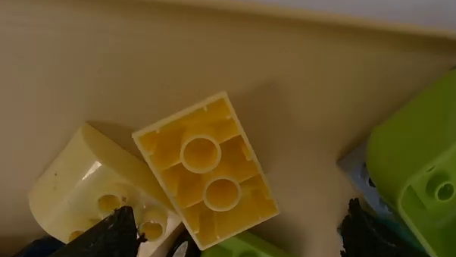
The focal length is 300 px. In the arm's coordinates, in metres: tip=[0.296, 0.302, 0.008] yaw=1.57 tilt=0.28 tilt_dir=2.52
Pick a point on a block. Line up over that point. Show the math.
Block: pixel (197, 151)
Where the gripper would land: (233, 209)
Gap right in the picture ≈ -0.012 m
Gap up in the picture ≈ 0.020 m
Picture right, in the arm's axes = (cos(yaw), sin(yaw)) = (cos(1.57), sin(1.57)) = (0.001, 1.000)
Picture up, in the arm's axes = (-sin(yaw), cos(yaw)) = (-1.000, 0.001)
Move = gap right × picture right + gap up × picture up = -0.012 × (0.001, 1.000) + 0.020 × (-1.000, 0.001) = (-0.020, -0.012) m
New position = tip + move = (0.296, 0.302) + (-0.020, -0.012) = (0.276, 0.290) m
Length of the move = √((-0.020)² + (-0.012)²) = 0.023 m
Lined up to begin with (within 0.02 m)? 0.023 ≥ 0.02, so no
